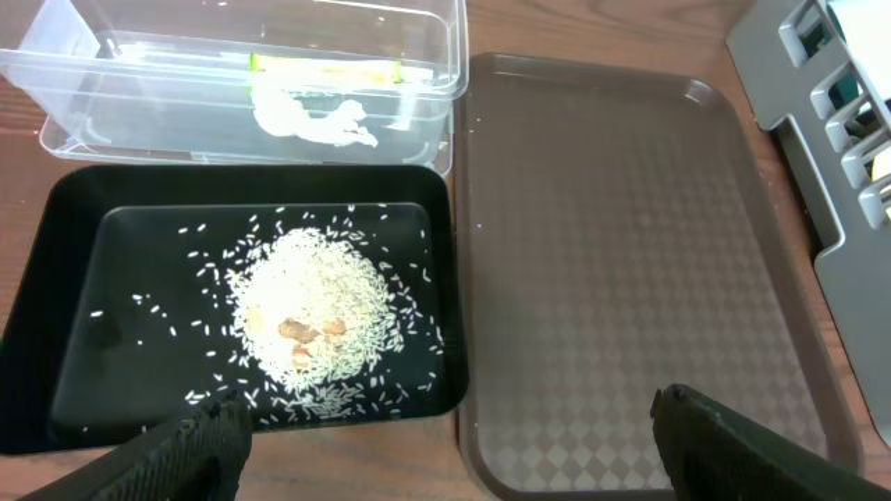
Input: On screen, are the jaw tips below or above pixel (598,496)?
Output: Above.
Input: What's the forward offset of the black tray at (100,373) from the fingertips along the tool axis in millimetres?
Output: Around 154mm.
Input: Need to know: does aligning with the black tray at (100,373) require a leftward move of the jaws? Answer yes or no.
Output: Yes.
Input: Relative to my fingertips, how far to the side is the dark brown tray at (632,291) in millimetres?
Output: 153mm right.
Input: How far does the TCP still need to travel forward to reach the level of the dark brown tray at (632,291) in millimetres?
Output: Around 252mm.
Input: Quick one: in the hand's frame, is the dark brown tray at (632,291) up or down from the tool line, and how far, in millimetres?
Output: 123mm down.
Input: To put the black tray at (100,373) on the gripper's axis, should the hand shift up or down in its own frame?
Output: Down.
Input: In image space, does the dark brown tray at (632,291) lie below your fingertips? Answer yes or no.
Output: No.
